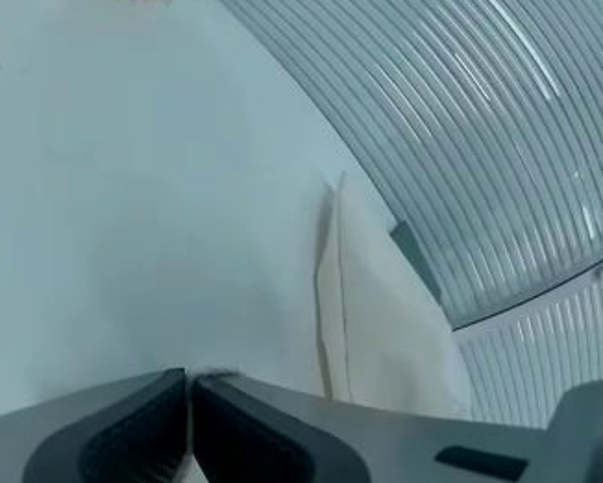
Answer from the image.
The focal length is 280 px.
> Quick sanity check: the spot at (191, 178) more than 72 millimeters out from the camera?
Yes.
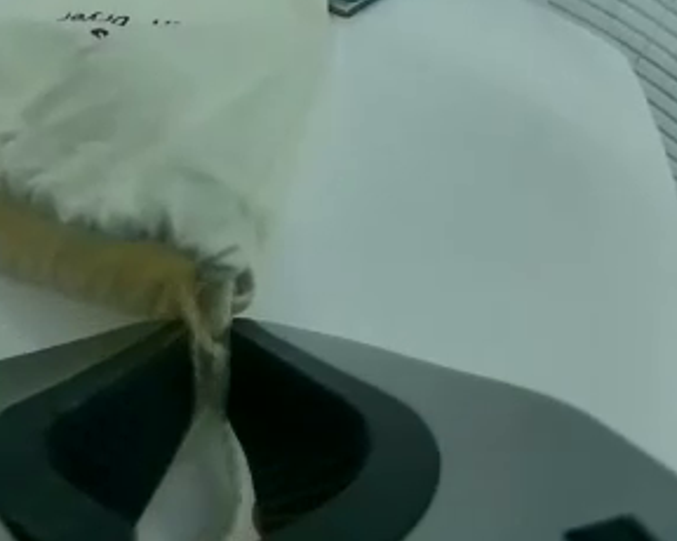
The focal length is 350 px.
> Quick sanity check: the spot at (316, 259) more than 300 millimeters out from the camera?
No.
